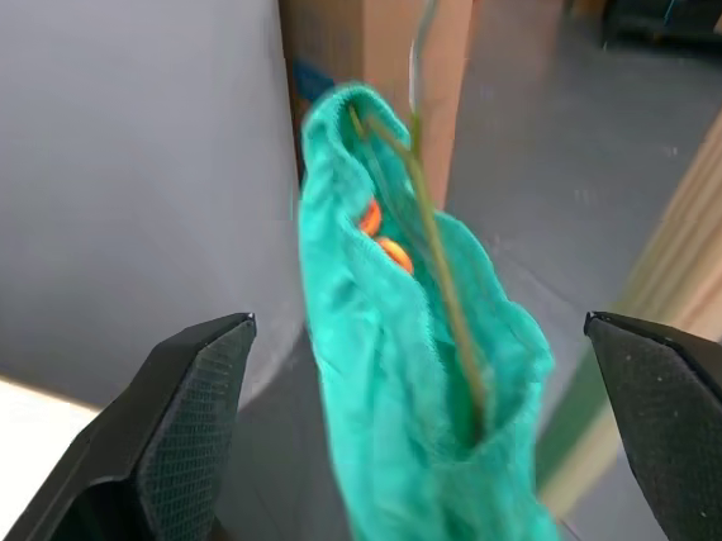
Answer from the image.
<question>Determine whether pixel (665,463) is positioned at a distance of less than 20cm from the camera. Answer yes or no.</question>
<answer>yes</answer>
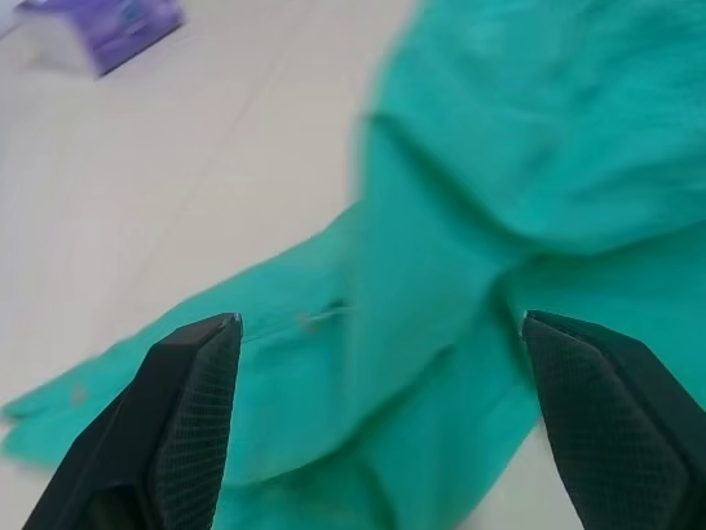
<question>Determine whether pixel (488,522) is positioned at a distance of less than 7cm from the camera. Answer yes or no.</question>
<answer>no</answer>
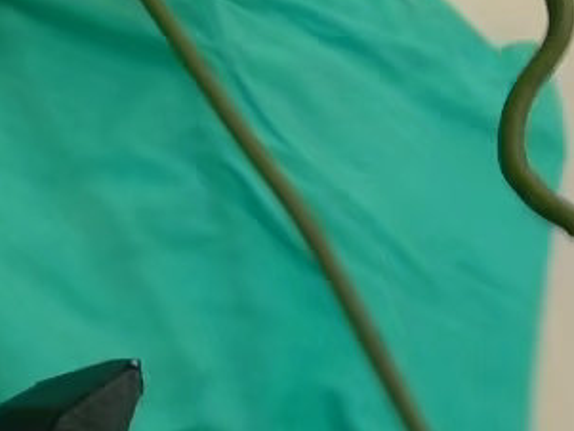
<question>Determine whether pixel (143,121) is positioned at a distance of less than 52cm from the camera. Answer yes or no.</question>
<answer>yes</answer>
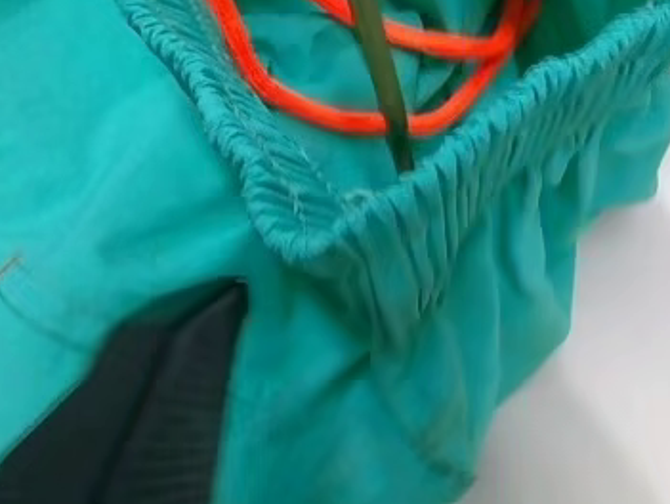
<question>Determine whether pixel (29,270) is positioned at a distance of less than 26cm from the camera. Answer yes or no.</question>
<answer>yes</answer>
